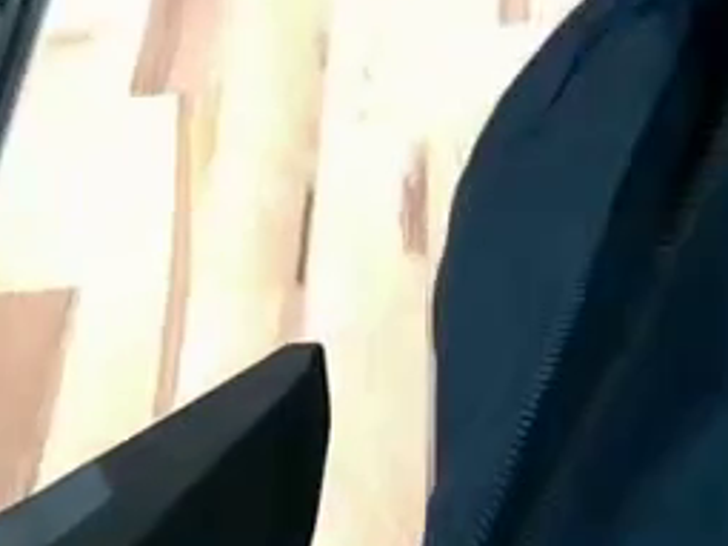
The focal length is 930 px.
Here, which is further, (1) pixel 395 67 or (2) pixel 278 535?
(1) pixel 395 67

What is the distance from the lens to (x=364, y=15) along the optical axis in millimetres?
407

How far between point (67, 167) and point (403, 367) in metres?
0.175

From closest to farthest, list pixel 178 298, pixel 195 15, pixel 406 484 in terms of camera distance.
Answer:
pixel 406 484, pixel 178 298, pixel 195 15

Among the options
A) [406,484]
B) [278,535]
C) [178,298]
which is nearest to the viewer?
[278,535]

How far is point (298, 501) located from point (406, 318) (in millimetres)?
234

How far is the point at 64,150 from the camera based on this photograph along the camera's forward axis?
0.405m

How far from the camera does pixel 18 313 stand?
36.7cm

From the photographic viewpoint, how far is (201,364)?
1.106 ft

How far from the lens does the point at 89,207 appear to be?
385 millimetres

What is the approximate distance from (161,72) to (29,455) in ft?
0.563

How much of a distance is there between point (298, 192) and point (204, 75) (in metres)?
0.082

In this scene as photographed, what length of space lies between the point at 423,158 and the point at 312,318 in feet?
0.252

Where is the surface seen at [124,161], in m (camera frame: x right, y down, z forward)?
(-0.097, -0.046, 0.394)

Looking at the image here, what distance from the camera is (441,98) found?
37.3 cm

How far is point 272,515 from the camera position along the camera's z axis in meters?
0.086

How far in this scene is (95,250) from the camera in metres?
0.374

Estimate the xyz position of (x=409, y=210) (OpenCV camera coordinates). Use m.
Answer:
(0.018, -0.024, 0.349)

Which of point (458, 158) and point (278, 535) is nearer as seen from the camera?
point (278, 535)

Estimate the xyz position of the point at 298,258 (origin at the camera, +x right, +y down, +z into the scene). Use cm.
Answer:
(-2.3, -0.6, 35.0)

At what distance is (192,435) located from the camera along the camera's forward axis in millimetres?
81

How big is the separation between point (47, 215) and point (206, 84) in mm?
84

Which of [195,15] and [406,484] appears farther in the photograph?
[195,15]
